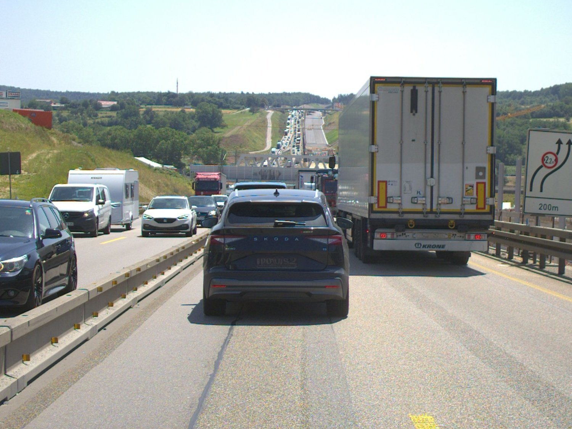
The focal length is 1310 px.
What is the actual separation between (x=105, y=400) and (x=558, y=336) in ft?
21.5

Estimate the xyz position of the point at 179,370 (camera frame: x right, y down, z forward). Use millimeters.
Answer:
(-924, 1337, 11287)

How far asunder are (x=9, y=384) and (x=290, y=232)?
6164 mm

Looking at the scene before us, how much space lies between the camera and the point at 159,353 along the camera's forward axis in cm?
1259

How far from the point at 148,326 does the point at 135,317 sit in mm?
1108

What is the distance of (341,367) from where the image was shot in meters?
11.6

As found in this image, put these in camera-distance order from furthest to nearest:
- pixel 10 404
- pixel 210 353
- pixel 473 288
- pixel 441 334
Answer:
1. pixel 473 288
2. pixel 441 334
3. pixel 210 353
4. pixel 10 404

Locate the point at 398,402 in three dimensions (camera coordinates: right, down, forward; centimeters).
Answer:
(83, 138, 969)

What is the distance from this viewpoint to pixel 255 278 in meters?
15.1

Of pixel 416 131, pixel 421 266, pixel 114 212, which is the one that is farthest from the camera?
pixel 114 212

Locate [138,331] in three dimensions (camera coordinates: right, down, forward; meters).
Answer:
(-1.65, 1.30, 14.68)

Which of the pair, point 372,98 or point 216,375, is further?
point 372,98

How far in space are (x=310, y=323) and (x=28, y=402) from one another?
6.44 metres

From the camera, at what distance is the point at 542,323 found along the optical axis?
16204mm

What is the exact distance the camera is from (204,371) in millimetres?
11409

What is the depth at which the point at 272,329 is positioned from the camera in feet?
48.8

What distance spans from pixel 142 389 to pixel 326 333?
4.41 meters

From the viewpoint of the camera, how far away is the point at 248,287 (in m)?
15.1

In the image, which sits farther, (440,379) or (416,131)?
(416,131)

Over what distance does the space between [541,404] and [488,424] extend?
115 centimetres

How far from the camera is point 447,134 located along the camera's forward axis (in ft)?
86.6

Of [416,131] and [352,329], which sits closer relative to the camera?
[352,329]

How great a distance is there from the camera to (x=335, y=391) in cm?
1030
